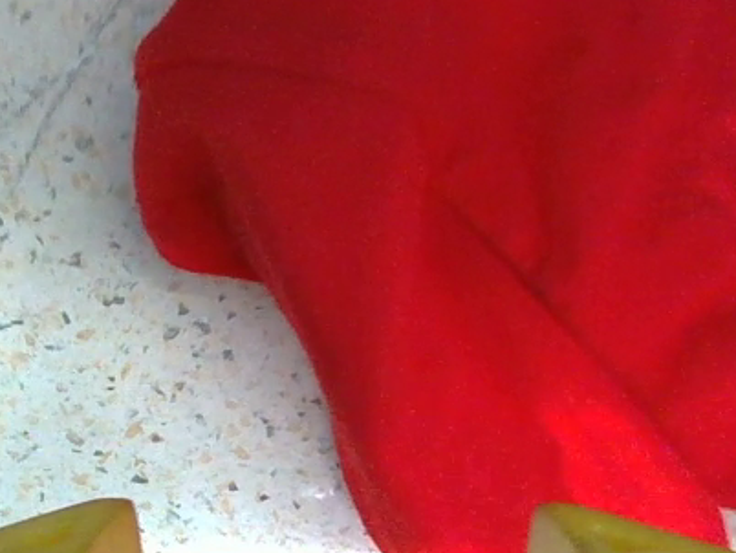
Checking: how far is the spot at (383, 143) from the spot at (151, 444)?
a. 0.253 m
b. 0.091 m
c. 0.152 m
b
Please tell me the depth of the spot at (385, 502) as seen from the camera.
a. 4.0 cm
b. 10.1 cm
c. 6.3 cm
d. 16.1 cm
d
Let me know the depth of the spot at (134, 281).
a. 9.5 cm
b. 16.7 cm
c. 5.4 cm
b
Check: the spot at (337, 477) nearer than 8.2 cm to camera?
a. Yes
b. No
b
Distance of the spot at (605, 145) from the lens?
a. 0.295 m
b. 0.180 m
b
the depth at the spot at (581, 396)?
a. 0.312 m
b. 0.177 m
b
